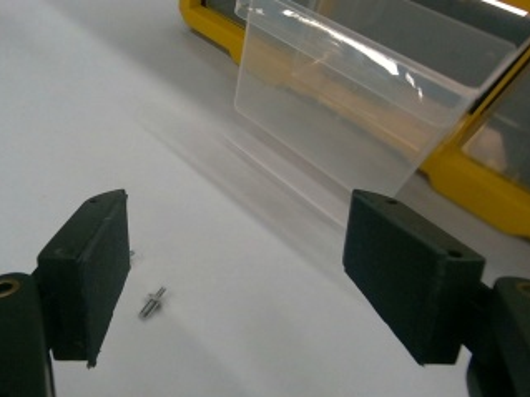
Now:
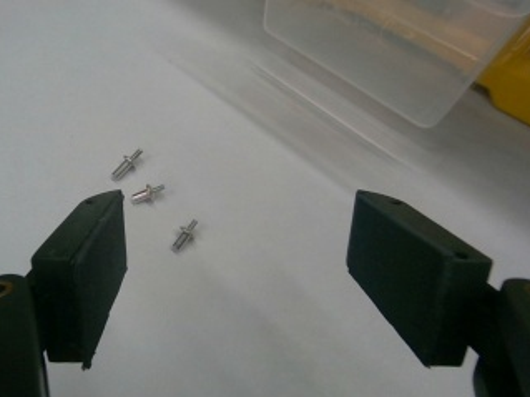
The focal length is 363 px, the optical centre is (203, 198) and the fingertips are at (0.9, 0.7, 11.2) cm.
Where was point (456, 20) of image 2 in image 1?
[398, 115]
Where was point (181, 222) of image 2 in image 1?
[150, 289]
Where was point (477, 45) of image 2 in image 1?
[417, 137]
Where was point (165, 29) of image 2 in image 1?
[143, 98]
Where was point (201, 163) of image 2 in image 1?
[172, 230]
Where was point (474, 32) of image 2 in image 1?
[414, 126]
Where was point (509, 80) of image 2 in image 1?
[443, 168]
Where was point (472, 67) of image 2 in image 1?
[415, 155]
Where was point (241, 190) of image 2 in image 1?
[210, 257]
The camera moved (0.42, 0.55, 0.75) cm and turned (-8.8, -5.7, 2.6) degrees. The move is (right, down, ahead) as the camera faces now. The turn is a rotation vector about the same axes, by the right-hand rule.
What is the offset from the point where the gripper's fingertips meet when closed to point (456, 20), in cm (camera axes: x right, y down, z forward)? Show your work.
Match in image 1: (398, 115)
Lens distortion: small
Corrected for the turn = (398, 115) rotated by (8.8, 5.7, -2.6) degrees = (454, 35)
Disparity in y = 35 − 20 = 15 px
Pixels from centre = 35 − 198 = -163 px
Depth = (focal length × move down − pixels from centre × move ahead) / disparity = (363 × 0.55 − (-163) × 0.75) / 15 = (199.65 − (-122.25)) / 15 = 321.9 / 15 = 21.5 cm
Right of the camera ≈ 15.1 cm
Down from the camera ≈ -10.7 cm
From the fingertips = (right, down, depth) − fingertips = (15.1, -10.7, 21.5) − (0.9, 0.7, 11.2) = (14.2, -11.4, 10.3) cm
Is that point where the fingertips would close? no
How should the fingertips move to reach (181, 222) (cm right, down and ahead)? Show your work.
Match in image 1: (150, 289)
Lens distortion: small
Corrected for the turn = (150, 289) rotated by (8.8, 5.7, -2.6) degrees = (190, 232)
Disparity in y = 232 − 222 = 10 px
Pixels from centre = 232 − 198 = 34 px
Depth = (focal length × move down − pixels from centre × move ahead) / disparity = (363 × 0.55 − 34 × 0.75) / 10 = (199.65 − 25.5) / 10 = 174.15 / 10 = 17.4 cm
Right of the camera = (x − centre x) × depth / focal length = (181 − 203) × 17.4 / 363 = -1.1 cm
Down from the camera = (y − centre y) × depth / focal length = (222 − 198) × 17.4 / 363 = 1.2 cm
From the fingertips = (right, down, depth) − fingertips = (-1.1, 1.2, 17.4) − (0.9, 0.7, 11.2) = (-2.0, 0.5, 6.2) cm
Is that point where the fingertips would close? no
